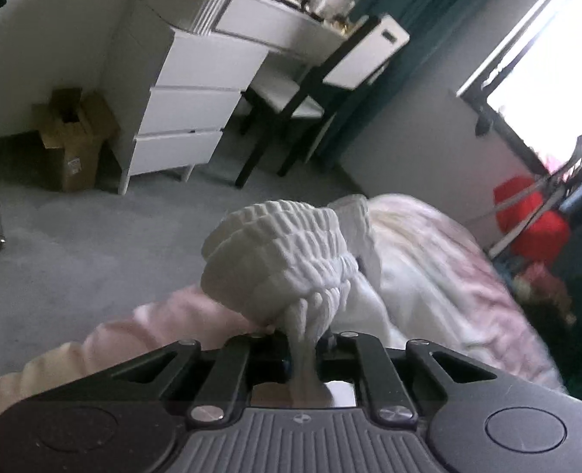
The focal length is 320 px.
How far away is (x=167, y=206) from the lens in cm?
111.5

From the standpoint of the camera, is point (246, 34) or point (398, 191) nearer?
point (246, 34)

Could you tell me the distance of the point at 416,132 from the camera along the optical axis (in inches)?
64.25

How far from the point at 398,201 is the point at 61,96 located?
1163 mm

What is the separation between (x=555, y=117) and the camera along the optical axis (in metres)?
1.166

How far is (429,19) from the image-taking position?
4.423 feet

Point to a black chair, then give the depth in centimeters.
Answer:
(300,98), 112.8 centimeters

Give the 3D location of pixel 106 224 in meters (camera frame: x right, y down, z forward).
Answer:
(-0.608, -0.041, 0.920)

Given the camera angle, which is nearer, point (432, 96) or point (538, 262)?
point (538, 262)

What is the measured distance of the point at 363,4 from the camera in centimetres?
146.3

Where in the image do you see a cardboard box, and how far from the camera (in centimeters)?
[71,136], 79.6 centimeters

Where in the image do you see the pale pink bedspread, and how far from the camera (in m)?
(450, 270), 0.535 m

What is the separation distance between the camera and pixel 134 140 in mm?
862

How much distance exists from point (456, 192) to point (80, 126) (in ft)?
5.743

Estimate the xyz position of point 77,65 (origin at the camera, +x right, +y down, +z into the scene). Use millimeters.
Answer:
(-779, -613, 832)

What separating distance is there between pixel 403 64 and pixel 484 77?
1.536 ft

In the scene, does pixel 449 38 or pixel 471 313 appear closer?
pixel 471 313

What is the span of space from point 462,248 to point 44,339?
102.1 centimetres

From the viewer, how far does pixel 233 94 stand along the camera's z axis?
0.997 m

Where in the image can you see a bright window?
[567,71]

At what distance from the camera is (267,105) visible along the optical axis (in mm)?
1193
